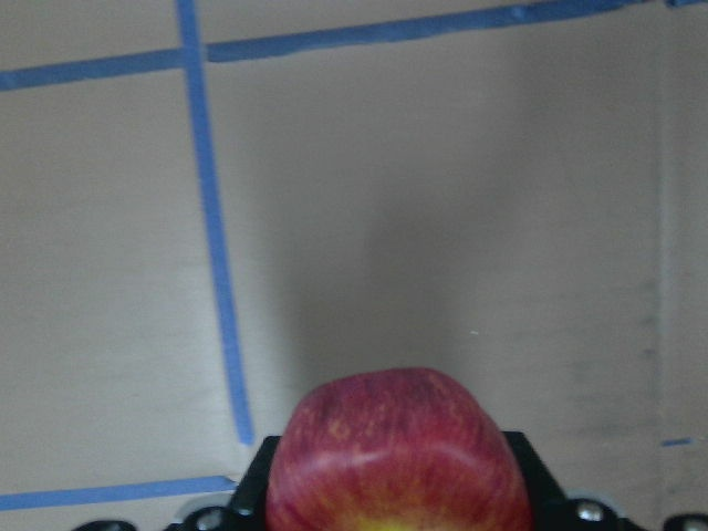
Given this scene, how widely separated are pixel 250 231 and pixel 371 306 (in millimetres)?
77

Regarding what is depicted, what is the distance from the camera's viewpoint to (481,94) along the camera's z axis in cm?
26.1

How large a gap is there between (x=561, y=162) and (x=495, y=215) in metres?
0.043

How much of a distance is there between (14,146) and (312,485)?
25.3 cm

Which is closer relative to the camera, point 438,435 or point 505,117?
point 438,435

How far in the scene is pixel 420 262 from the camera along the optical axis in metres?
0.276

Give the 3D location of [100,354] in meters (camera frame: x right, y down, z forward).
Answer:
(-0.146, 0.051, 0.289)

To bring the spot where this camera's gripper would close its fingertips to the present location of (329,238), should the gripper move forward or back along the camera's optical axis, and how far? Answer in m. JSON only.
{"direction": "forward", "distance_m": 0.115}

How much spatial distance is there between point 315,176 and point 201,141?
0.204 ft

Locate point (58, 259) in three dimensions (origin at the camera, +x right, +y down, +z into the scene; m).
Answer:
(-0.165, -0.003, 0.280)

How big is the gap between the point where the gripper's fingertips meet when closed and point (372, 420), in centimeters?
3.5

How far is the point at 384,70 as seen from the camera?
26.0cm

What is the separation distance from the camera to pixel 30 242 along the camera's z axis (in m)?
0.279

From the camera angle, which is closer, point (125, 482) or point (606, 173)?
point (606, 173)

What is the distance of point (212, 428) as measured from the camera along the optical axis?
295mm

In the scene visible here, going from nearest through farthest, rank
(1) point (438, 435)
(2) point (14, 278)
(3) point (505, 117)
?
(1) point (438, 435) → (3) point (505, 117) → (2) point (14, 278)

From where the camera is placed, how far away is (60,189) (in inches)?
10.77

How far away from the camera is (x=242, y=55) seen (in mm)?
260

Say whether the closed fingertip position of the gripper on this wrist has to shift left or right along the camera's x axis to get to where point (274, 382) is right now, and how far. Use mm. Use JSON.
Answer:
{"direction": "left", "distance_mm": 59}

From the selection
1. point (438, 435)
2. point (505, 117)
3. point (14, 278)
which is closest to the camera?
point (438, 435)

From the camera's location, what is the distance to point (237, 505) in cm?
11.4

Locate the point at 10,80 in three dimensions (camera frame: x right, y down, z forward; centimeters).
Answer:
(-18.1, -9.6, 26.4)

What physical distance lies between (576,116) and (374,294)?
0.457 ft

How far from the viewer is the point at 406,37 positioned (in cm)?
25.7

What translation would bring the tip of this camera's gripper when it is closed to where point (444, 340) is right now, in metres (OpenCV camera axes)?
(0.035, -0.017, 0.122)

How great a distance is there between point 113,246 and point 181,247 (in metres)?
0.038

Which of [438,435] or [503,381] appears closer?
[438,435]
